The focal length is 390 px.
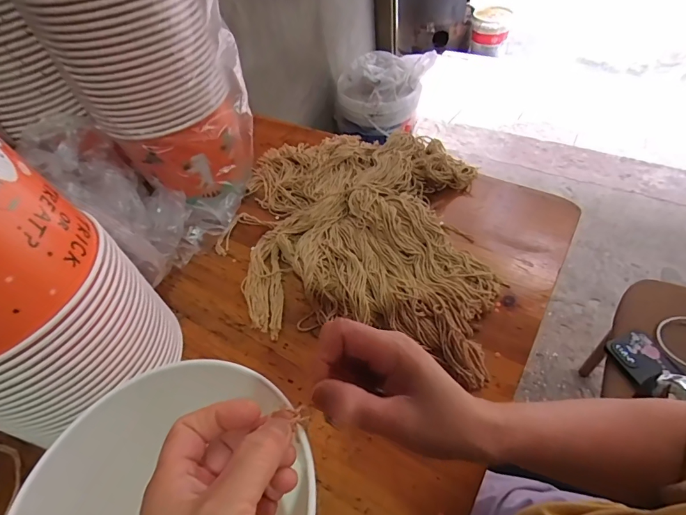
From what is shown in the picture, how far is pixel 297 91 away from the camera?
132.2 centimetres

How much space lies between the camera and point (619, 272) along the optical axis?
3.947ft

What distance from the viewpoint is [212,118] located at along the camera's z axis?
0.49m

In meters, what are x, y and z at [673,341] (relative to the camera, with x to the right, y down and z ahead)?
(0.561, 0.142, 0.645)

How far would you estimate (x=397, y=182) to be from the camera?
1.594ft

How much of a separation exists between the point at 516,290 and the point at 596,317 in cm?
90.9

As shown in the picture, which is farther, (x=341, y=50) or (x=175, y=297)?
(x=341, y=50)

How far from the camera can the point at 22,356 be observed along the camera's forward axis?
0.27 meters

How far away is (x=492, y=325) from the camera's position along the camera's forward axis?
396 millimetres

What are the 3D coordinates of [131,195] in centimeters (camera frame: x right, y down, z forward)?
(-25.6, -7.6, 47.2)

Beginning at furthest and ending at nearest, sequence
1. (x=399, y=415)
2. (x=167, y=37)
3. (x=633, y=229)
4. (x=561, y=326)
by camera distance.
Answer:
(x=633, y=229), (x=561, y=326), (x=167, y=37), (x=399, y=415)

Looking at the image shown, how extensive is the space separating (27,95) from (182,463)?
488mm

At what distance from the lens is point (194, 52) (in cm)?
43.0

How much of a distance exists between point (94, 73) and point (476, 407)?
1.563 ft

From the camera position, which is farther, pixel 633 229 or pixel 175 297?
pixel 633 229

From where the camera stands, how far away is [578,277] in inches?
47.65

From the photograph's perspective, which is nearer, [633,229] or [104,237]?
[104,237]

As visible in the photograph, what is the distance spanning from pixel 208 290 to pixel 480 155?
147.4 centimetres

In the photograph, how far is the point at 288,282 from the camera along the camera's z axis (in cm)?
46.5

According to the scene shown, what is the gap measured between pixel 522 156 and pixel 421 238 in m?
1.40

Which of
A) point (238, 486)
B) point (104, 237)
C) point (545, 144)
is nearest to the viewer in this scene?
point (238, 486)

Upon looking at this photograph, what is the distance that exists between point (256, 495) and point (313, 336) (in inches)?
9.77

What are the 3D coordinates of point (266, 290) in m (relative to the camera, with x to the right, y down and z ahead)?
(-0.088, 0.037, 0.450)
